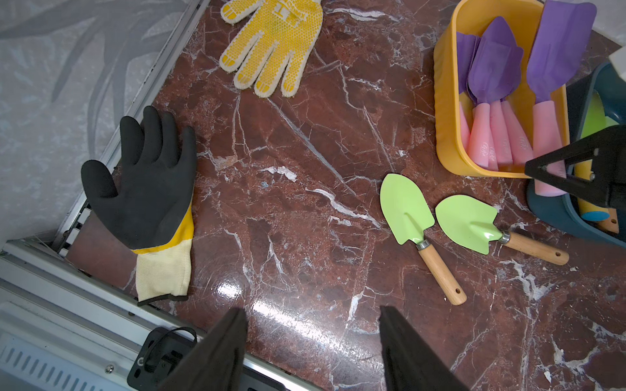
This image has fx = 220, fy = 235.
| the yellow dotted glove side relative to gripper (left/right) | left |
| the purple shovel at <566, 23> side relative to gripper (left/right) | right |
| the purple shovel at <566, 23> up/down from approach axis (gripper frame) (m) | 0.136 up |
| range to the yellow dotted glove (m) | 0.341 |
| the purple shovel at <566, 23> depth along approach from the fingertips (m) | 0.231 |
